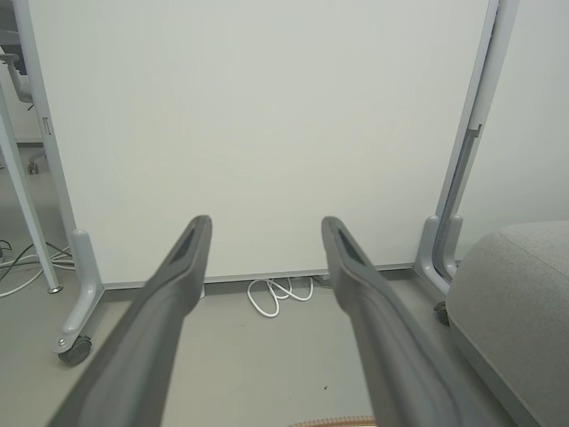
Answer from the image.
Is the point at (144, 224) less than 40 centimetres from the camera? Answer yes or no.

No

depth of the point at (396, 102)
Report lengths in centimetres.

69.4 centimetres

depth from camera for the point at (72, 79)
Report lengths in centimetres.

56.1 centimetres

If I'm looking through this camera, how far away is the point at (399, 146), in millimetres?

745 millimetres

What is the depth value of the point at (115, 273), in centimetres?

77.0 centimetres

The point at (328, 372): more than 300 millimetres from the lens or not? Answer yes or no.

Yes

